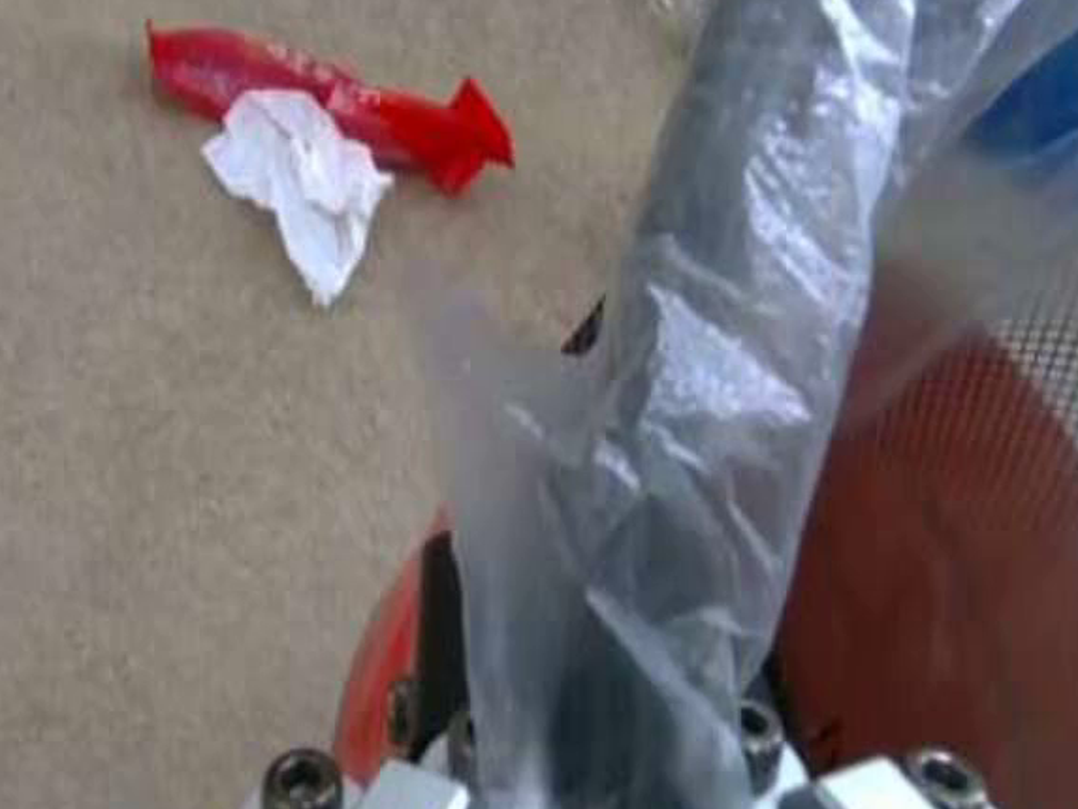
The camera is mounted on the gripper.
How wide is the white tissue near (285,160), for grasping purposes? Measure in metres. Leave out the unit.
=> 0.066
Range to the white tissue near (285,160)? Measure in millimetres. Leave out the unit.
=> 560
